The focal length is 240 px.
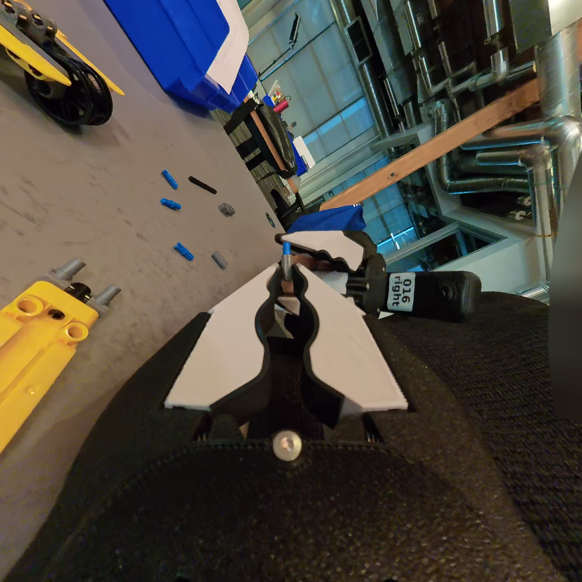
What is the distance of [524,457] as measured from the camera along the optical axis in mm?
123

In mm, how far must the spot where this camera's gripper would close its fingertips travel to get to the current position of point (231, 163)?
354

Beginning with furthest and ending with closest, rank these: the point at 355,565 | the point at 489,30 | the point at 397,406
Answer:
the point at 489,30 → the point at 397,406 → the point at 355,565

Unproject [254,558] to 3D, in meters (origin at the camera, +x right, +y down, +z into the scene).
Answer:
(-0.006, 0.042, 0.038)

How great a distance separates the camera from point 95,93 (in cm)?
13.3

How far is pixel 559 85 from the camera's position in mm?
1801

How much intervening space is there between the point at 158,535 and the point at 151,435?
0.021 meters

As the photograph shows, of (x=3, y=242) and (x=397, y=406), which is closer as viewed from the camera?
(x=397, y=406)

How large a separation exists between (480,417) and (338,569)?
0.151 metres

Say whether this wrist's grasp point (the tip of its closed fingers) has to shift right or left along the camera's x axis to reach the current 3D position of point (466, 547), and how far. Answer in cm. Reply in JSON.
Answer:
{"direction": "right", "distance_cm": 2.8}

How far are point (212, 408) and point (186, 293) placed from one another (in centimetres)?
12.2

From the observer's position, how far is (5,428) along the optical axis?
6.7cm

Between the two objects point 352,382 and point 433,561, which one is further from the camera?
point 352,382

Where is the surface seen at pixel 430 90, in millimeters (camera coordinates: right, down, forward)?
(1934, -2778, 3383)

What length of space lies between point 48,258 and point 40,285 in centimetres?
2.0

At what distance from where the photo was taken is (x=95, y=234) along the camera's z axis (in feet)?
0.417

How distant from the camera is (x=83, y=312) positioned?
9.7 cm

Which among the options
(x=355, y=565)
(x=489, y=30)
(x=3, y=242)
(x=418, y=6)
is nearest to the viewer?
(x=355, y=565)

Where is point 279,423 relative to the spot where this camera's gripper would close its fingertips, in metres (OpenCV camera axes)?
(-0.008, 0.102, 0.009)

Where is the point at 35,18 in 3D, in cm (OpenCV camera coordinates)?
(-12.9, -13.7, 12.3)

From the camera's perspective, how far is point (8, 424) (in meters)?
0.068

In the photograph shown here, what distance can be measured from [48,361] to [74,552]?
65mm

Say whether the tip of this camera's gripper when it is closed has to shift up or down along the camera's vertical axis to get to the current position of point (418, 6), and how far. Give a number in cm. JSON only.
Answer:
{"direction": "up", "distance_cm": 367.2}

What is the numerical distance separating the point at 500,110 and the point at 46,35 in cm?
329.0

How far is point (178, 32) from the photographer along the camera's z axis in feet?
0.864

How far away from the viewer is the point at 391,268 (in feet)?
14.901

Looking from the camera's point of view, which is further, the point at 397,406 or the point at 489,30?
the point at 489,30
